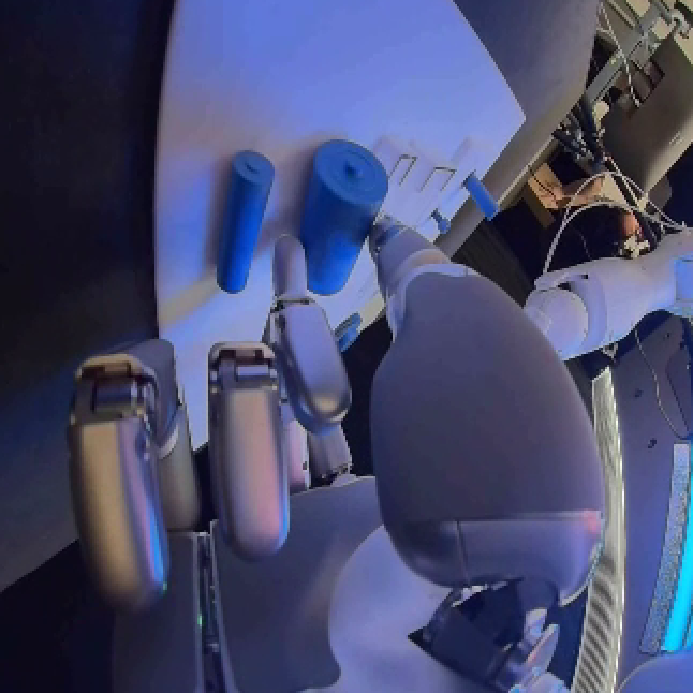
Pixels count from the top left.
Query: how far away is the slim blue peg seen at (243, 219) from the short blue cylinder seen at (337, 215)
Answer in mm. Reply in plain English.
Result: From the short blue cylinder seen at (337, 215) to the slim blue peg seen at (243, 219) it is 35 millimeters.
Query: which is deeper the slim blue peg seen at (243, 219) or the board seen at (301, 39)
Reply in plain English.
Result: Of the slim blue peg seen at (243, 219) and the board seen at (301, 39), the camera is farther from the slim blue peg.
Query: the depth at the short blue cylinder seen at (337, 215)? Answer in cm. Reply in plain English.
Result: The short blue cylinder seen at (337, 215) sits 10.7 centimeters from the camera.
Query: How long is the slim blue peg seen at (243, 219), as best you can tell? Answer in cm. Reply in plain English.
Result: The estimated length of the slim blue peg seen at (243, 219) is 4.9 centimeters.
